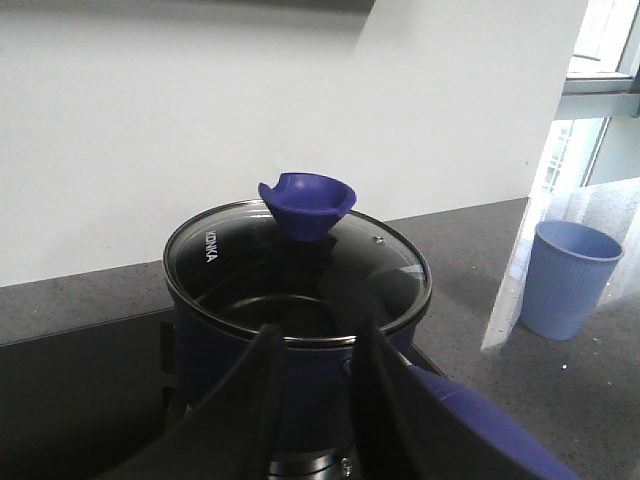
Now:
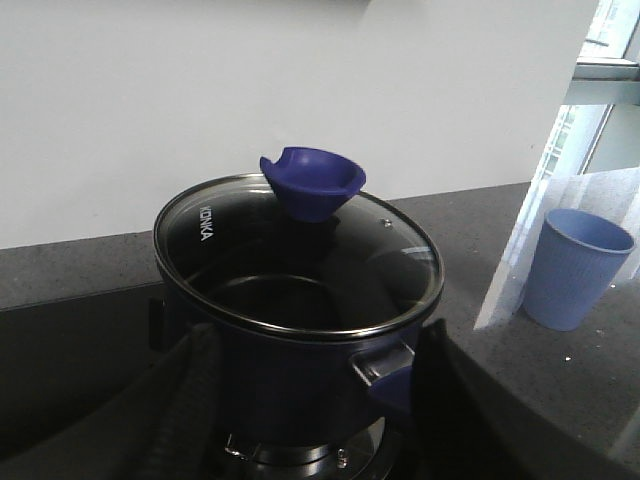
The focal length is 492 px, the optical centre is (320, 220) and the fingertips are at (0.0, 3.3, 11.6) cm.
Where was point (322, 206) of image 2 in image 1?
[316, 226]
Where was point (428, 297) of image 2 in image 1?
[416, 305]
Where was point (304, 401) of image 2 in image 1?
[305, 406]
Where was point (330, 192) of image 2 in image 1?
[323, 212]
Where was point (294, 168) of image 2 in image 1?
[290, 191]
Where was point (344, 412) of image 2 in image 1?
[343, 416]
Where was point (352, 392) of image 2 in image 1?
[348, 395]
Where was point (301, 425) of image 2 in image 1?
[304, 430]
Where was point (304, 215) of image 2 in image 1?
[300, 235]
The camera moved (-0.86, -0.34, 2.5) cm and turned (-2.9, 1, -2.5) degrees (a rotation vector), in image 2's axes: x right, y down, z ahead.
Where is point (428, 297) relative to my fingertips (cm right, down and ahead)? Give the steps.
Match in image 1: (416, 305)
Lens distortion: small
With the camera's turn undone = (416, 305) rotated by (2.9, -1, 2.5) degrees = (403, 283)
Shift in x = 403 − 428 = -25 px
Pixels from centre = 403 − 320 = 83 px
Depth = (focal length × move right − pixels from centre × move ahead) / shift = (492 × (-0.86) − 83 × 2.5) / (-25) = (-423.12 − 207.5) / (-25) = -630.62 / (-25) = 25.2 cm
Right of the camera = (x − centre x) × depth / focal length = (428 − 320) × 25.2 / 492 = 5.5 cm
Down from the camera = (y − centre y) × depth / focal length = (297 − 220) × 25.2 / 492 = 3.9 cm
From the fingertips = (right, down, depth) − fingertips = (5.5, 3.9, 25.2) − (0.0, 3.3, 11.6) = (5.5, 0.6, 13.6) cm
Between the fingers? no
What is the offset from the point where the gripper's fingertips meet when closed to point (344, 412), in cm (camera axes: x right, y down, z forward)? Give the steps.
Match in image 1: (343, 416)
Lens distortion: small
With the camera's turn undone = (343, 416) rotated by (2.9, -1, 2.5) degrees = (326, 388)
Shift in y = 388 − 412 = -24 px
Pixels from centre = 388 − 220 = 168 px
Depth = (focal length × move down − pixels from centre × move ahead) / shift = (492 × (-0.34) − 168 × 2.5) / (-24) = (-167.28 − 420) / (-24) = -587.28 / (-24) = 24.5 cm
Right of the camera = (x − centre x) × depth / focal length = (344 − 320) × 24.5 / 492 = 1.2 cm
Down from the camera = (y − centre y) × depth / focal length = (412 − 220) × 24.5 / 492 = 9.6 cm
From the fingertips = (right, down, depth) − fingertips = (1.2, 9.6, 24.5) − (0.0, 3.3, 11.6) = (1.2, 6.3, 12.9) cm
Between the fingers? no
